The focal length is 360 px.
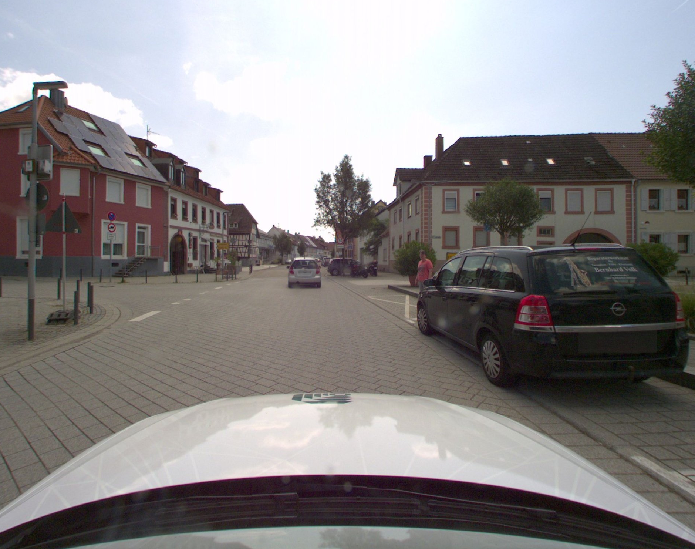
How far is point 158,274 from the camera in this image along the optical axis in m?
29.1

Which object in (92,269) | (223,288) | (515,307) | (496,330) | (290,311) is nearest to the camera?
(515,307)

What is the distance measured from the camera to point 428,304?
21.9ft

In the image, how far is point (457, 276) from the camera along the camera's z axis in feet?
18.5

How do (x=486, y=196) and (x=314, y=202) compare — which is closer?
(x=486, y=196)

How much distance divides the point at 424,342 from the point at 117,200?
27.3 m

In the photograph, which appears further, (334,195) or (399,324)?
(334,195)

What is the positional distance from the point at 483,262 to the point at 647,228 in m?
29.9

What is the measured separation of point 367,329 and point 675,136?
5845 mm

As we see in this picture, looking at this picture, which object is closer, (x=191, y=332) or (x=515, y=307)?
(x=515, y=307)

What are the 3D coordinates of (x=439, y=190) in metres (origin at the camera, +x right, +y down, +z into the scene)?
(6.88, -6.34, 27.63)

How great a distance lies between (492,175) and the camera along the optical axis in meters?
27.7

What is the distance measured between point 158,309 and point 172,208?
24626 millimetres

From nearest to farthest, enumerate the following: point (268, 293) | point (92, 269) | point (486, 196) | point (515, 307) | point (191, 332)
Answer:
point (515, 307)
point (191, 332)
point (486, 196)
point (268, 293)
point (92, 269)

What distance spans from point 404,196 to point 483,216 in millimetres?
21202

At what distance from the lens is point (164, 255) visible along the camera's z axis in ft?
96.9

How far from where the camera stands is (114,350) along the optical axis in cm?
583

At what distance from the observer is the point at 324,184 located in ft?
98.6

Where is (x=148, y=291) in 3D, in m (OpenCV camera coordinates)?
(-9.29, 0.77, 15.95)

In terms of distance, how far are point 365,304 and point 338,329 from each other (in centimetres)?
409

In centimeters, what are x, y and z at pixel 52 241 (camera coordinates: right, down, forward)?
(-1962, -218, 2212)

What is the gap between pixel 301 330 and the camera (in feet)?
24.6

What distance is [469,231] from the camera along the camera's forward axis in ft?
90.7
